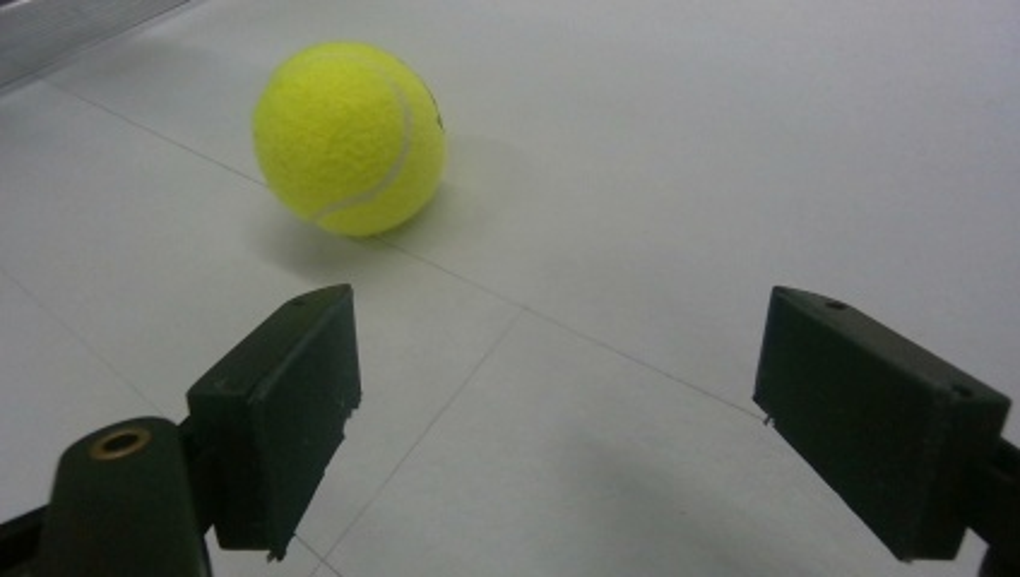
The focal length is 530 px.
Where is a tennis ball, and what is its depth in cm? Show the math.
Location: (350, 135)
Endpoints: (253, 139), (443, 139)
Size in the image = 443 - 253 = 190 px
Real size ≈ 6.2 cm
Depth = focal length × real size / size in the image = 530 × 6.2 / 190 = 17.3 cm
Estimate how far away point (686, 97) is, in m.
0.246
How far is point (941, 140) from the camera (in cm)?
21.0
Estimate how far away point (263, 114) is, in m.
0.167
